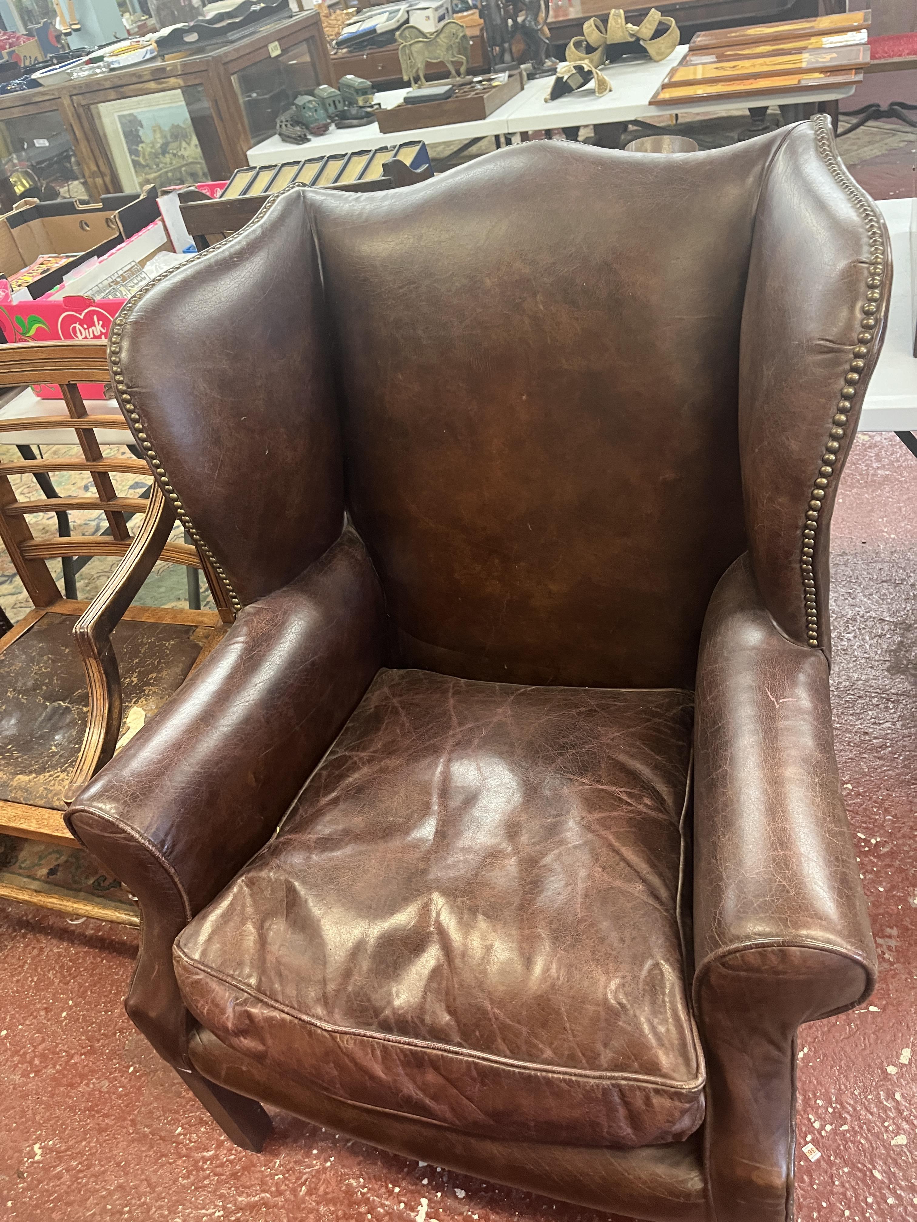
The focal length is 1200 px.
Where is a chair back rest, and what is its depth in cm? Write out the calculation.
Location: (526, 397)
Edge pixels: (135, 428), (874, 361)
Apparent span = sqrt((874 - 135)**2 + (428 - 361)**2) = 742 px
Physical span ~ 85.5 cm
Depth = focal length * physical span / apparent span = 1200 * 85.5 / 742 = 138.3 cm
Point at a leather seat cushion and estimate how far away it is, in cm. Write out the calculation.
Location: (472, 917)
Edge pixels: (182, 994), (681, 858)
Apparent span = sqrt((681 - 182)**2 + (994 - 858)**2) = 517 px
Physical span ~ 54.4 cm
Depth = focal length * physical span / apparent span = 1200 * 54.4 / 517 = 126.3 cm
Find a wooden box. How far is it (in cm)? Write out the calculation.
Location: (450, 108)
Edge pixels: (379, 126), (521, 88)
Apparent span = sqrt((521 - 379)**2 + (126 - 88)**2) = 147 px
Physical span ~ 29.2 cm
Depth = focal length * physical span / apparent span = 1200 * 29.2 / 147 = 238.4 cm
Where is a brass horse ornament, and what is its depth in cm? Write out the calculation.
Location: (433, 51)
Edge pixels: (399, 58), (470, 44)
Apparent span = sqrt((470 - 399)**2 + (58 - 44)**2) = 72 px
Physical span ~ 14.9 cm
Depth = focal length * physical span / apparent span = 1200 * 14.9 / 72 = 248.3 cm
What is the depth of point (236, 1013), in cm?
125.4
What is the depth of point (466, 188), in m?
1.385
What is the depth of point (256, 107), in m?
2.591
